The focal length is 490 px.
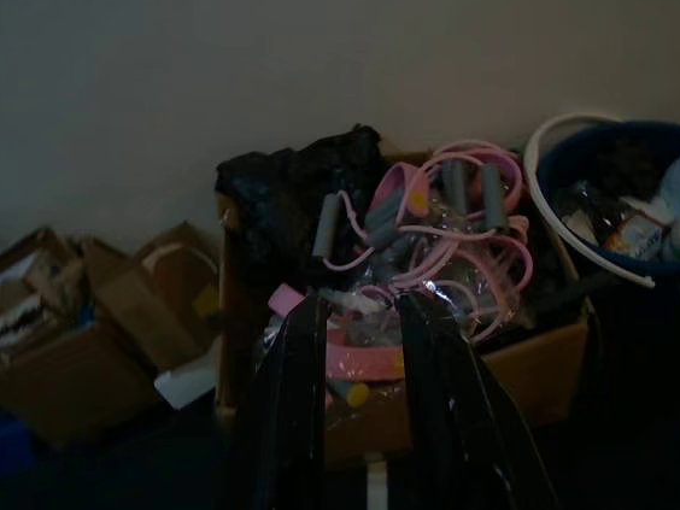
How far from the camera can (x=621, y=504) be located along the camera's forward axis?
0.753 meters

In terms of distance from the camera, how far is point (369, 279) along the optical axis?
725mm

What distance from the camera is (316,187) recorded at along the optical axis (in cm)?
79.2

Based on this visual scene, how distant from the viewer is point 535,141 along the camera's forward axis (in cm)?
75.4

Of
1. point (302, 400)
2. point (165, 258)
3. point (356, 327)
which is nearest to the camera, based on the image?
point (302, 400)

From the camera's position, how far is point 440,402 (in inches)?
2.99

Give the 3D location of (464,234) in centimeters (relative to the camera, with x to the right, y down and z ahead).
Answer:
(17.2, -2.9, 68.5)

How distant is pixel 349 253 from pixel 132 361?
0.514 meters

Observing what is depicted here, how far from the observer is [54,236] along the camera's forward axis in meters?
0.984

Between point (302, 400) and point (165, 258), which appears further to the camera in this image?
point (165, 258)

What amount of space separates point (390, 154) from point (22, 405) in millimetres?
864

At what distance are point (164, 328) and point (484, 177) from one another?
62.4cm

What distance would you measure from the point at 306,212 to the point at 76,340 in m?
0.491

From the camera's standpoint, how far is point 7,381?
916 millimetres

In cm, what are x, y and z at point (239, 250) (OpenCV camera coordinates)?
(-17.0, -0.9, 84.0)

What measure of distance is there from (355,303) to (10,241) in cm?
85.3

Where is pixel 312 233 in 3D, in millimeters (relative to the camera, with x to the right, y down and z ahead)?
(-41, -34, 766)

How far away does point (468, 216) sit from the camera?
2.300 feet

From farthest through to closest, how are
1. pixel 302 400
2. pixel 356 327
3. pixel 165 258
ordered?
pixel 165 258, pixel 356 327, pixel 302 400

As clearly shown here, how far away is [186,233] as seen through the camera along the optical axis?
100.9cm

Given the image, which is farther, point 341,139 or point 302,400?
point 341,139

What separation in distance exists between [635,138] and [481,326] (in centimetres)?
43.0
